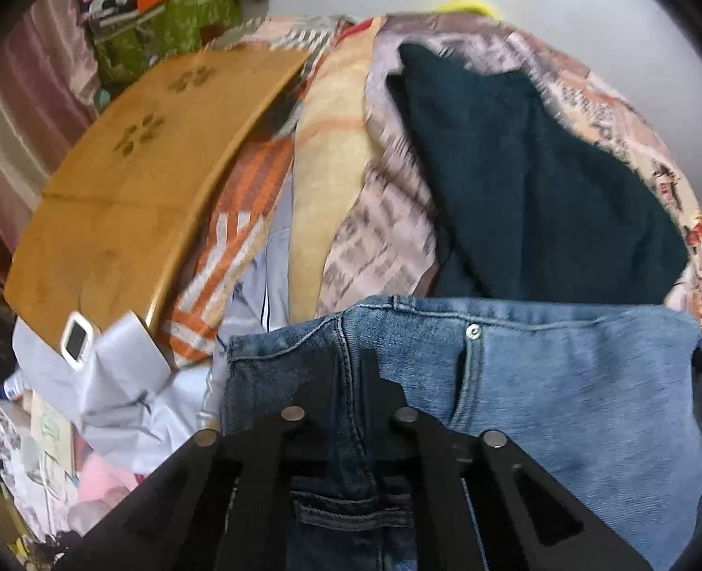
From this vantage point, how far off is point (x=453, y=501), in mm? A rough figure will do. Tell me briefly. About 44 millimetres from the camera.
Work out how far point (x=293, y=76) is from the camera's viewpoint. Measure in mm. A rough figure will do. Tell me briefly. 310 millimetres from the camera.
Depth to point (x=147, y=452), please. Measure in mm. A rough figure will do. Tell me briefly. Roughly 149 millimetres from the viewpoint.
